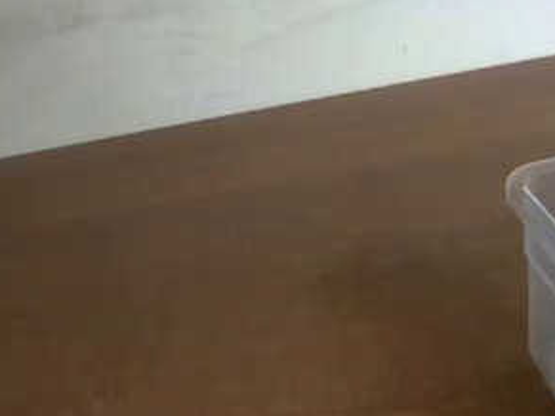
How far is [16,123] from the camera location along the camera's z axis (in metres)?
0.618

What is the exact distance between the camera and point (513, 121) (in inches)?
20.36

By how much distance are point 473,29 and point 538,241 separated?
0.402 m

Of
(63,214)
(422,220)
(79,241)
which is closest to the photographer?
(422,220)

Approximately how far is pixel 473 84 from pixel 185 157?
0.920 feet

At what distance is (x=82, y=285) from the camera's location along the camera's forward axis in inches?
16.80

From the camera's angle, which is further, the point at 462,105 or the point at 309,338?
the point at 462,105

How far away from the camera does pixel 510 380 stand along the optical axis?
30.0 cm

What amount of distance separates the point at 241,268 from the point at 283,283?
36 mm

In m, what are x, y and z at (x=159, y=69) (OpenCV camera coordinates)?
(-0.115, -0.134, 0.598)

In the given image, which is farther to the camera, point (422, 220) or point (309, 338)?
point (422, 220)

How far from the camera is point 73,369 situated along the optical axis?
1.176 feet

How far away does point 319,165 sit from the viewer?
511mm

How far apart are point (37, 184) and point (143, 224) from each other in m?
0.158

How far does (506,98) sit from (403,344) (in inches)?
12.30

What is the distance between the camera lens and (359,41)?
59.5 centimetres

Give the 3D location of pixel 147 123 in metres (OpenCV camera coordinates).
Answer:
(-0.132, -0.086, 0.627)

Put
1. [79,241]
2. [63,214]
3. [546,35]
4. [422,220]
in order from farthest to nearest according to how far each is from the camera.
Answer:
[546,35], [63,214], [79,241], [422,220]

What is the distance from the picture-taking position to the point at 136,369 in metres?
0.349

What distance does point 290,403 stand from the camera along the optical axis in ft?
1.018

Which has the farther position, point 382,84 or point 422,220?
point 382,84

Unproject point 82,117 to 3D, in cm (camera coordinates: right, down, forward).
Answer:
(-19.6, -9.1, 61.9)
